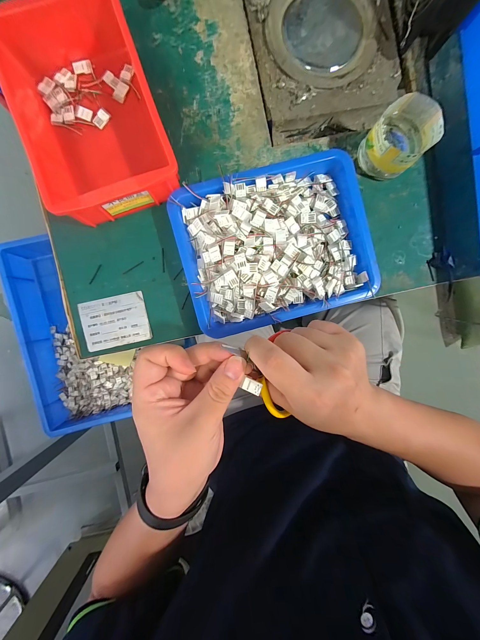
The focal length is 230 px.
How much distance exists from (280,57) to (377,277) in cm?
28.2

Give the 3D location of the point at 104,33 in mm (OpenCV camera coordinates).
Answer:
(-140, -298, 244)

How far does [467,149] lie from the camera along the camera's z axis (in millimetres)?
291

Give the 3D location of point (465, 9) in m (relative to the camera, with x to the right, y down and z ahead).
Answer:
(0.223, -0.307, 0.232)

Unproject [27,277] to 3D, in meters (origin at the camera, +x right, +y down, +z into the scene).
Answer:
(-0.475, -0.095, 0.525)

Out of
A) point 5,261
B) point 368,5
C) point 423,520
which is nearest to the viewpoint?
point 423,520

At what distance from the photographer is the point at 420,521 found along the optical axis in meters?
0.23

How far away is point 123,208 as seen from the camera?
0.27m

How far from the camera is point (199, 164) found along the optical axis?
284 mm

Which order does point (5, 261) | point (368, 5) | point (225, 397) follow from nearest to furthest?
point (225, 397) < point (368, 5) < point (5, 261)

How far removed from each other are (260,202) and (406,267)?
0.673 feet

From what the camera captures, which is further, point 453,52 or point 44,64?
point 453,52

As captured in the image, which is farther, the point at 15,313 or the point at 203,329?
the point at 15,313

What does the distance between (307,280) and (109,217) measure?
0.24 metres

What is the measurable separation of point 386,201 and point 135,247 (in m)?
0.32

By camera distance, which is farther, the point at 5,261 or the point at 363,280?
the point at 5,261

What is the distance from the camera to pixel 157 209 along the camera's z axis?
284mm

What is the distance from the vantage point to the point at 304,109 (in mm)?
287

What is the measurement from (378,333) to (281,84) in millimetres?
440

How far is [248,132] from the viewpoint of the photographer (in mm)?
284

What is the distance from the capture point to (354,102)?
290 mm

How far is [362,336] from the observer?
0.50m

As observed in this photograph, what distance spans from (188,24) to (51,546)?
5.328 feet
